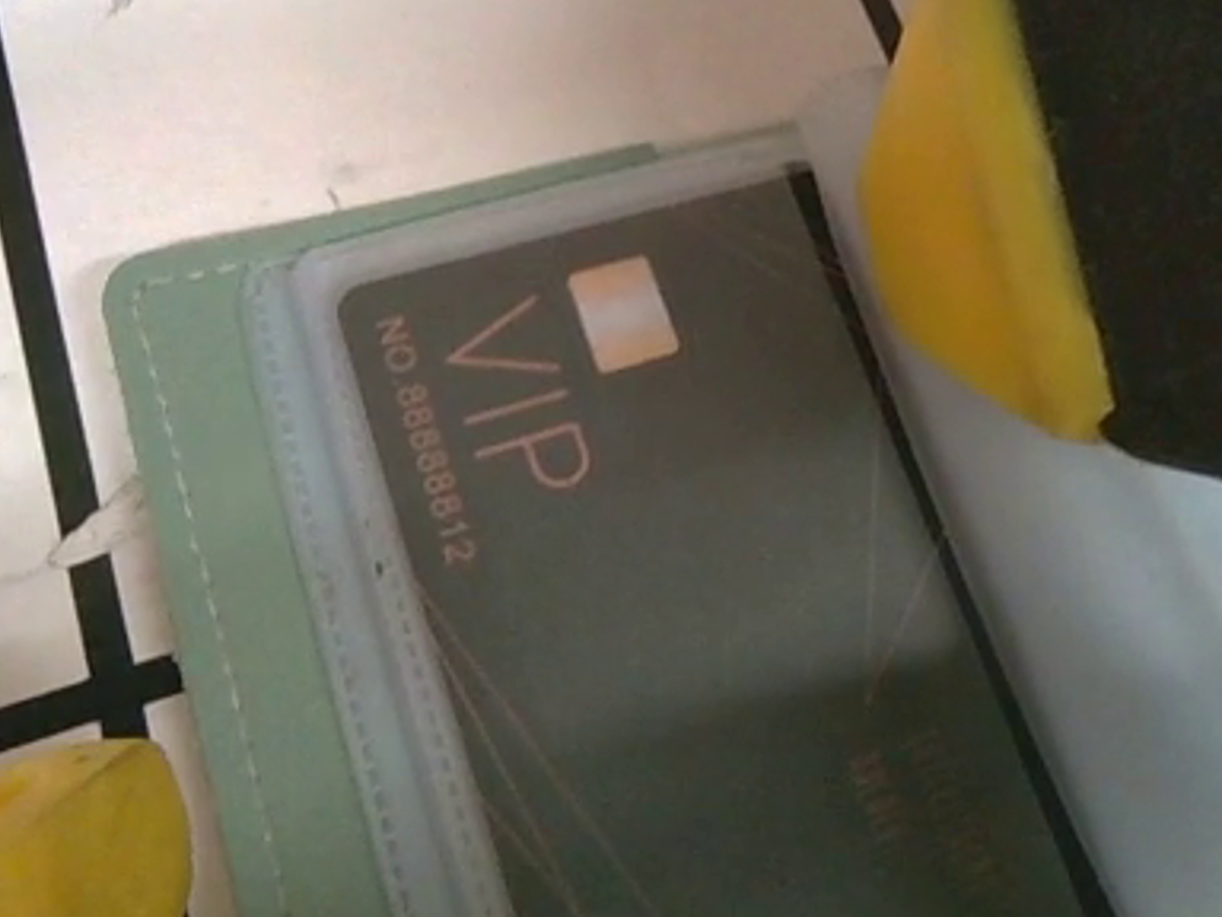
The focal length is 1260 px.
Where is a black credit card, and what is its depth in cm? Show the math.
Pixel: (803, 883)
Endpoints: (467, 744), (961, 596)
Span in the image = sqrt((961 - 467)^2 + (744 - 596)^2) = 516 px
Real span: about 4.8 cm
Distance = focal length * real span / span in the image = 1260 * 4.8 / 516 = 11.7 cm
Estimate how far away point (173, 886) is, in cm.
9.4
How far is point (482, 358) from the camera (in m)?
0.122
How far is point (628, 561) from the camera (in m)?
0.118
